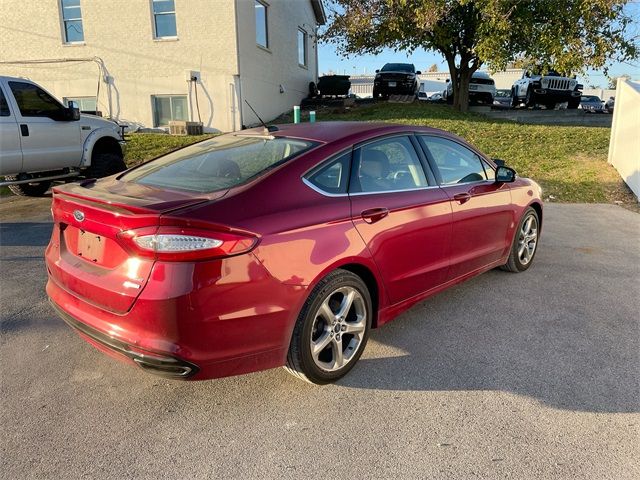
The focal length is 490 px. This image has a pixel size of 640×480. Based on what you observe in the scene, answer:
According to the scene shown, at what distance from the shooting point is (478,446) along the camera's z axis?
2.51 m

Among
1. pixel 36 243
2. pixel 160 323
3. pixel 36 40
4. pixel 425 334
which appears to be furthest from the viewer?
pixel 36 40

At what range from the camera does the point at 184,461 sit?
7.82 ft

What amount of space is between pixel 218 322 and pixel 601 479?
197 cm

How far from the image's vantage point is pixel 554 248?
6090 millimetres

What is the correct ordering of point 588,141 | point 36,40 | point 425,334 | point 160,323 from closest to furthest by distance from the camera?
point 160,323, point 425,334, point 588,141, point 36,40

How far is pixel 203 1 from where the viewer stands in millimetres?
14688

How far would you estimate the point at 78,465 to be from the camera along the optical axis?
235 cm

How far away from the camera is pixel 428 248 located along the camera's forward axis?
3594 mm

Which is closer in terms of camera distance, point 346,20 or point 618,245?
point 618,245

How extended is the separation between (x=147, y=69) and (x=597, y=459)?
1608cm

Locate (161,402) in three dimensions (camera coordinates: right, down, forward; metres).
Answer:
(-0.92, 0.95, 2.85)

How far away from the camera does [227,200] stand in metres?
2.55

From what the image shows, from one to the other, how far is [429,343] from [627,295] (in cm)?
229

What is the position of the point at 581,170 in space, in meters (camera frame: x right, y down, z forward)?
(5.81, -1.54, 10.87)

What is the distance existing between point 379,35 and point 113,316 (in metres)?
16.0

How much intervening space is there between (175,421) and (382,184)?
1.96 m

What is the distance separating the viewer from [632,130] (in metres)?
9.66

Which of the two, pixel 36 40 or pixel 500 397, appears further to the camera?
pixel 36 40

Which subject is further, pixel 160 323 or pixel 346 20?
pixel 346 20

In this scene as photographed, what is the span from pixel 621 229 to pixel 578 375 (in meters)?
4.99

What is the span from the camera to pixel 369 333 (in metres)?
3.44

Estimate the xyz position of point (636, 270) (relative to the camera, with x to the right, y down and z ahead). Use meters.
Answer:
(3.42, 0.33, 5.28)
